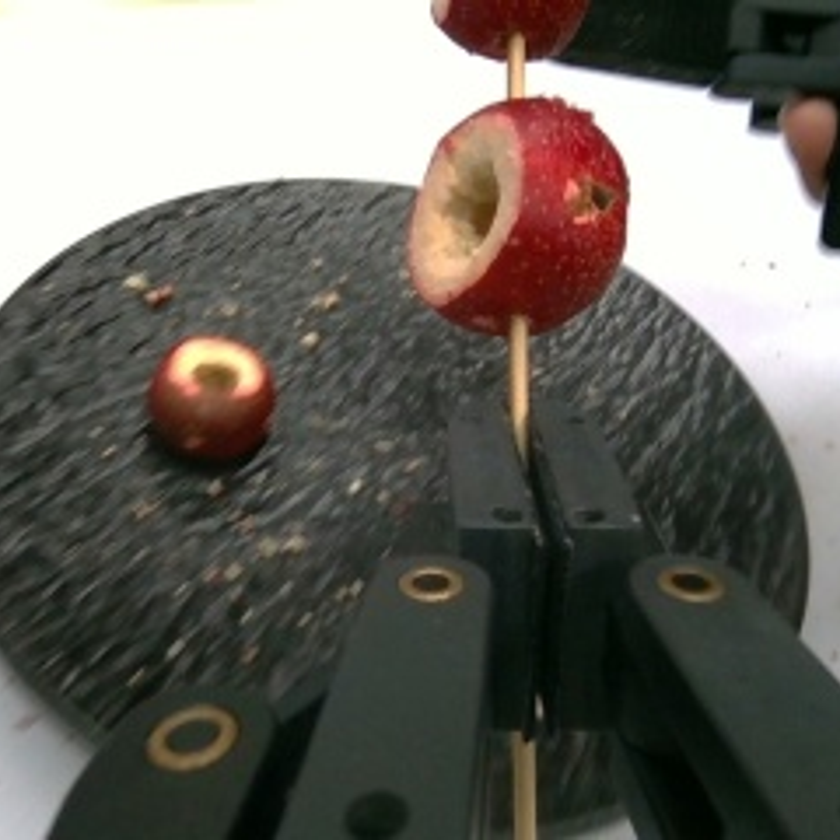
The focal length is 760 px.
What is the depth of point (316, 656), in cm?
15.3
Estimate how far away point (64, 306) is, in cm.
19.6
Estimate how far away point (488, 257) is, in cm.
9.0
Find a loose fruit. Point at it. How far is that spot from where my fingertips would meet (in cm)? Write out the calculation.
Where the fingertips would meet: pixel (503, 471), depth ≈ 11.4 cm
Loose fruit: pixel (211, 400), depth ≈ 17.4 cm
Forward = object depth − fingertip depth = 17.4 − 11.4 = 6.0 cm
Right of the fingertips ≈ -6.2 cm
Down from the fingertips ≈ -1.2 cm
Straight-line distance = √(forward² + right² + down²) = √(6.0² + (-6.2)² + (-1.2)²) = 8.7 cm
